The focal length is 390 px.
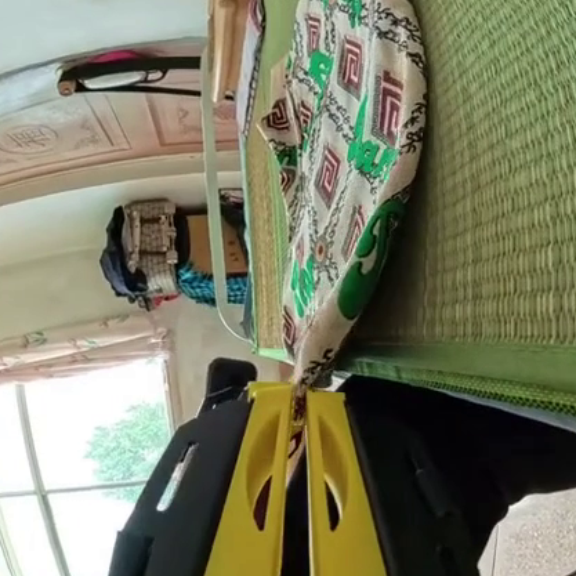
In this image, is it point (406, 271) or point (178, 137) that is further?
point (178, 137)

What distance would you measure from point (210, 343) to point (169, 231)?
1.13 m

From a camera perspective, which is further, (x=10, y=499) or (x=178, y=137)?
(x=10, y=499)

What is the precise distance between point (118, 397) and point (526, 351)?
137.19 inches

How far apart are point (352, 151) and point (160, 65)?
4.099 ft

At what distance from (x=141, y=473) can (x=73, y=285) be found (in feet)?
5.72

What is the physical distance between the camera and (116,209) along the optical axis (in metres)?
2.29

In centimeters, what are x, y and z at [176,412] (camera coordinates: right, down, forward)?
(-95.3, 100.2, 304.5)

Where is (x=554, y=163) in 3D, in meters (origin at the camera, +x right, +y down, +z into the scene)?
(0.091, -0.050, 0.117)

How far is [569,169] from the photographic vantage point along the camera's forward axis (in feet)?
0.36

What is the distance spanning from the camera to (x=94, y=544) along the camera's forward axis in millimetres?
2967

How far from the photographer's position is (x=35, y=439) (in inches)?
117.93

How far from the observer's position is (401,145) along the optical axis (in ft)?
0.69

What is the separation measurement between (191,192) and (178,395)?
163.8cm

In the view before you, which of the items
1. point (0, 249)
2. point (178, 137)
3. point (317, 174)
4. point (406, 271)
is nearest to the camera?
point (406, 271)

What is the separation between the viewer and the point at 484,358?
5.78 inches

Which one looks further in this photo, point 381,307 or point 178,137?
point 178,137

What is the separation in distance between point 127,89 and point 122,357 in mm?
2188

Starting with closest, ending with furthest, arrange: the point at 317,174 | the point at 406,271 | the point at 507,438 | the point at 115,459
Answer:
1. the point at 406,271
2. the point at 507,438
3. the point at 317,174
4. the point at 115,459

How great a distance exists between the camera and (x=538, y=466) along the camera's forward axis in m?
0.27

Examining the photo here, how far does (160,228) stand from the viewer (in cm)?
236.6

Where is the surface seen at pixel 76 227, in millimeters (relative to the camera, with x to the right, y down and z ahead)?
(-1500, -508, 2615)

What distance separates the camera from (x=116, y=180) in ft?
6.96
